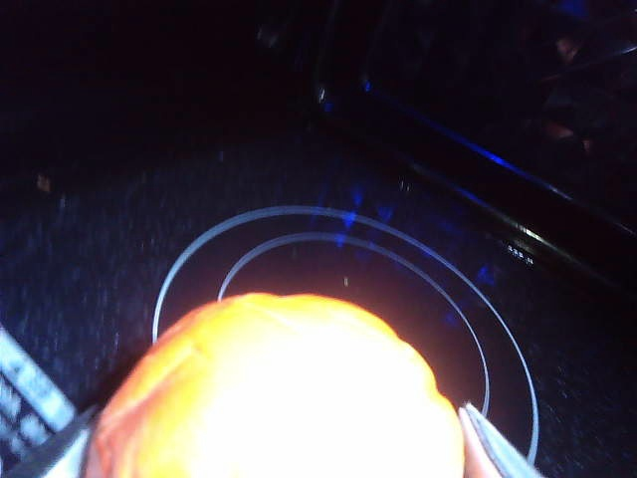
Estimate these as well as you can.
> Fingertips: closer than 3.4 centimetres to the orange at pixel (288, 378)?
Yes.
